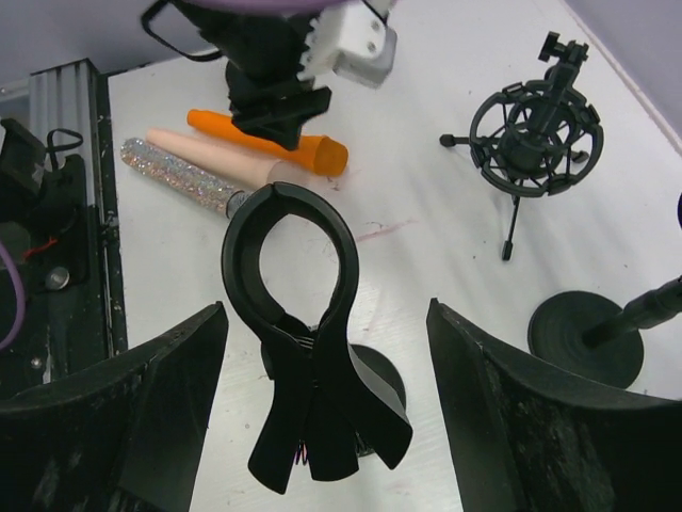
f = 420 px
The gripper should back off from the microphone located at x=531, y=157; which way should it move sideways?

left

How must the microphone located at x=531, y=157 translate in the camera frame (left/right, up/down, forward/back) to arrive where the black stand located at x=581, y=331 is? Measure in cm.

right 10.1 centimetres; down 15.1 centimetres; forward 10.9 centimetres

